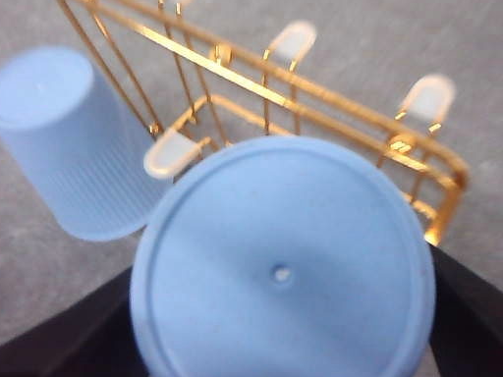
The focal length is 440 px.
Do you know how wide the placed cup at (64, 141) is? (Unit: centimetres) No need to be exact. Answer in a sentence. To fit around the placed cup at (64, 141), the fingers should spread 7 centimetres.
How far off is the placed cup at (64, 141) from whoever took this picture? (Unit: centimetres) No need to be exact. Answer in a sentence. From where the picture was taken, the placed cup at (64, 141) is about 22 centimetres away.
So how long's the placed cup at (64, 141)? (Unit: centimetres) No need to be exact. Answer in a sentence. The length of the placed cup at (64, 141) is about 13 centimetres.
